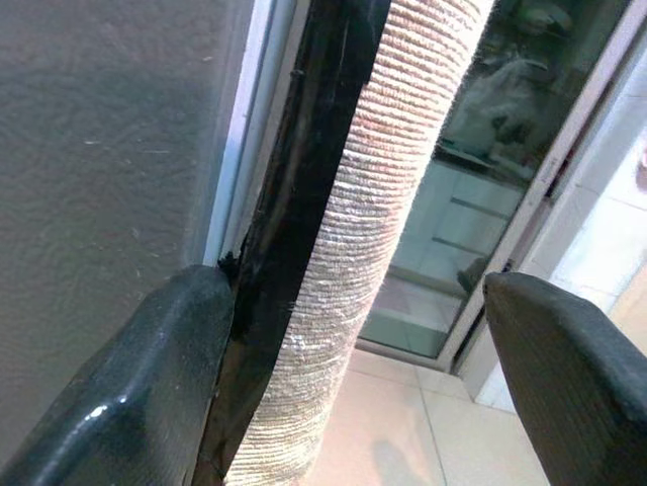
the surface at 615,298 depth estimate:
1.14 metres.
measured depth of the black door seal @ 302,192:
0.08 metres.
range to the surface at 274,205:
0.08 metres.
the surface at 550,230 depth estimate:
1.14 metres.
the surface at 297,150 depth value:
0.08 metres.
